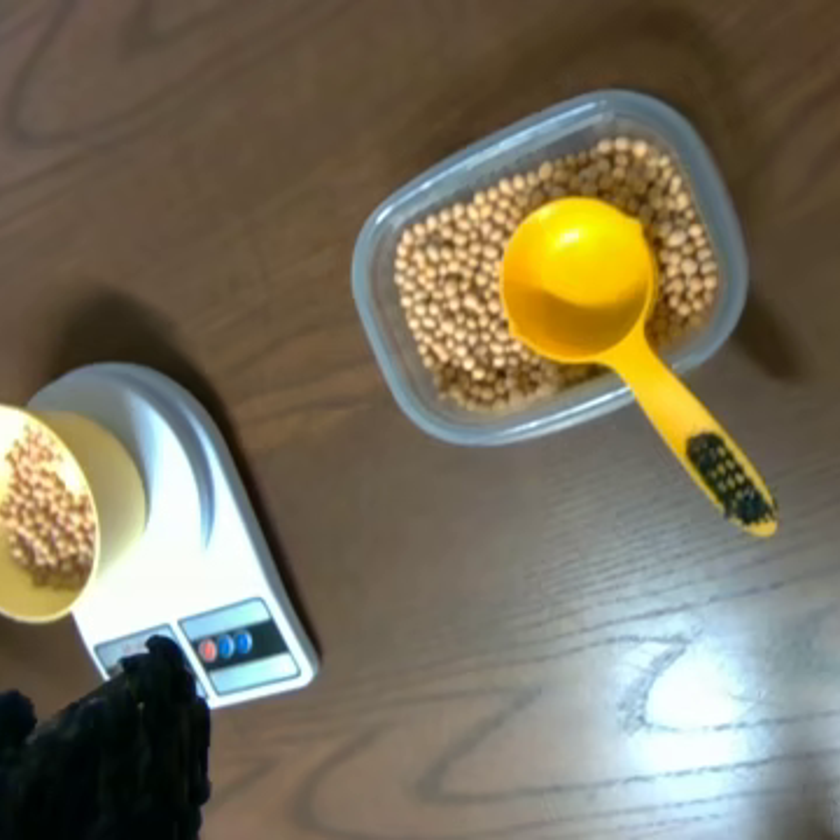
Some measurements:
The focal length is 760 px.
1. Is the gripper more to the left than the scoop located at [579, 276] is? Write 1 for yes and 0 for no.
1
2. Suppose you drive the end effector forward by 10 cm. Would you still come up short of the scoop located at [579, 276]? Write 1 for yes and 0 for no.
1
